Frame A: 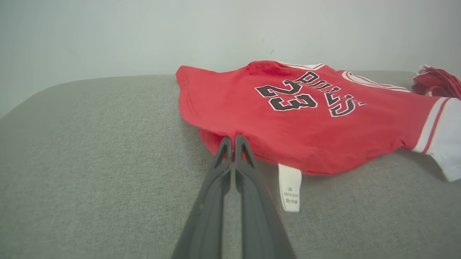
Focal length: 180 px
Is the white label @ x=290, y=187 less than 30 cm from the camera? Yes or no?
yes
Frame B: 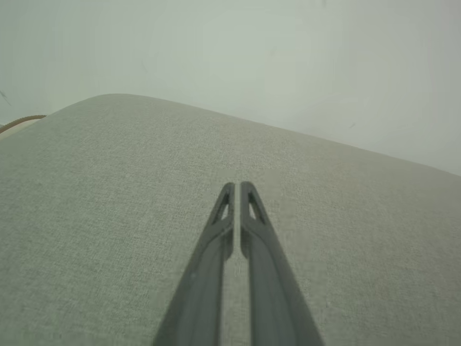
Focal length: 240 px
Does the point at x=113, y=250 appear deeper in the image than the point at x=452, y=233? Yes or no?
no
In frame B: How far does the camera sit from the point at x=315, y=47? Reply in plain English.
The distance from the camera to the point at x=315, y=47 comes out to 53.2 cm.
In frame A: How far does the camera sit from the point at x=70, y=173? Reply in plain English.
The point at x=70, y=173 appears at a camera distance of 18.1 cm.
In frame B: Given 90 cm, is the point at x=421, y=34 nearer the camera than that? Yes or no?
yes
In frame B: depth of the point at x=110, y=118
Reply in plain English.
Along the camera's viewing axis, the point at x=110, y=118 is 35.2 cm out.
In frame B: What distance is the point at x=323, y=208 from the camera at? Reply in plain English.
From where the picture was taken, the point at x=323, y=208 is about 25.8 cm away.
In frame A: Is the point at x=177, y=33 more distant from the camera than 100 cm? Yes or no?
no
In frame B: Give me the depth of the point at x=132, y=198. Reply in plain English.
The scene depth at the point at x=132, y=198 is 22.4 cm.
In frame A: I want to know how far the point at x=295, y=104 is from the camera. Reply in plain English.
The photo places the point at x=295, y=104 at a depth of 28.5 cm.
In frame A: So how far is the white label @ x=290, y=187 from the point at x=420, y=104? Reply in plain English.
The distance from the white label @ x=290, y=187 to the point at x=420, y=104 is 27.3 cm.
